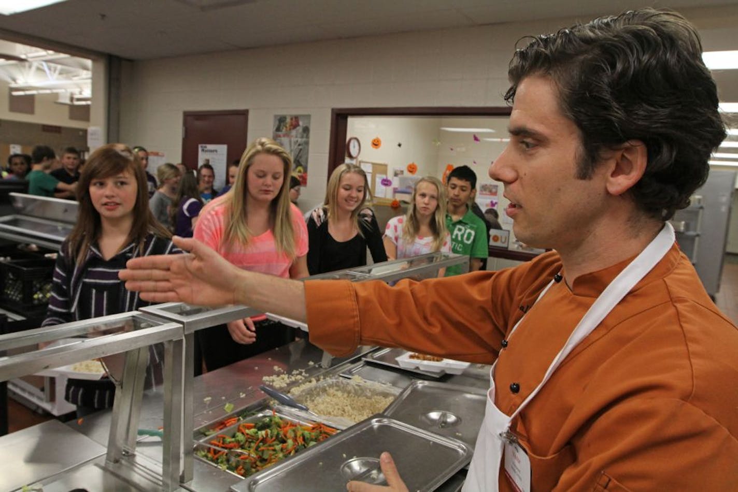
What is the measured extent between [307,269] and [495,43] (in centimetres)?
305

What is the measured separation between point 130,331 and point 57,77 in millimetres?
11430

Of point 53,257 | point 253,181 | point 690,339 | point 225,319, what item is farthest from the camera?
point 53,257

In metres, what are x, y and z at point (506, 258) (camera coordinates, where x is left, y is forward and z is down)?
(-1.43, 5.23, 0.13)

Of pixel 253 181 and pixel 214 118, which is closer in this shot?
pixel 253 181

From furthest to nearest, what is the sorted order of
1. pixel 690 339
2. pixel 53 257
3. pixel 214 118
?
pixel 214 118, pixel 53 257, pixel 690 339

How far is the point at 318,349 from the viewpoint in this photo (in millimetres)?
2162

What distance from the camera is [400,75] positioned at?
5.19 m

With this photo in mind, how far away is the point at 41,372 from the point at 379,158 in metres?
6.00

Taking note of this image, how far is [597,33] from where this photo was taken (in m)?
0.87

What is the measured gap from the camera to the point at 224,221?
2480mm

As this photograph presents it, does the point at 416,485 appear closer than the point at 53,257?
Yes

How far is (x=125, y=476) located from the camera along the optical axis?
1214mm

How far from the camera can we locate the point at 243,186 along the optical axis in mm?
2564

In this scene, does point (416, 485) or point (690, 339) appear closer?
point (690, 339)

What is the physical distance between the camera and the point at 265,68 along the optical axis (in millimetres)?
6203

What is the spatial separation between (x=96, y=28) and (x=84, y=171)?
495 cm

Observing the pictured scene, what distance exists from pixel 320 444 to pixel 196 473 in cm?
32

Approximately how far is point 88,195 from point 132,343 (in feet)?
4.33

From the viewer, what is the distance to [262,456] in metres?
1.37

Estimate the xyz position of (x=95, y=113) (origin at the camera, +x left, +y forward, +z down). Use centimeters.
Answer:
(405, 745, -197)

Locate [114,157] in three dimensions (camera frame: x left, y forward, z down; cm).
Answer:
(106, 209, -37)

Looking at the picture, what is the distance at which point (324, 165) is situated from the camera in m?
5.78
